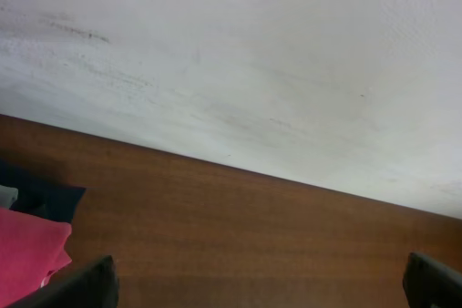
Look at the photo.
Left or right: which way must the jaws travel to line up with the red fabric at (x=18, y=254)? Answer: From the hand's current position, the red fabric at (x=18, y=254) is to the left.
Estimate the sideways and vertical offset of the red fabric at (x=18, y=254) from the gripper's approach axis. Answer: The sideways and vertical offset from the gripper's axis to the red fabric at (x=18, y=254) is 14 centimetres left and 5 centimetres down.
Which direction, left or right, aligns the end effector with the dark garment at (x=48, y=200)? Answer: For alignment with the dark garment at (x=48, y=200), the direction of travel is left.
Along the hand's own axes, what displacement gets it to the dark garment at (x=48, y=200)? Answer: Measured from the fingertips in the gripper's frame, the dark garment at (x=48, y=200) lies 20 centimetres left, 7 centimetres down and 15 centimetres forward.
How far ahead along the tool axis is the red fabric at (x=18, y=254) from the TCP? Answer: Only counting the approach direction, the red fabric at (x=18, y=254) is forward of the fingertip plane by 5 centimetres.
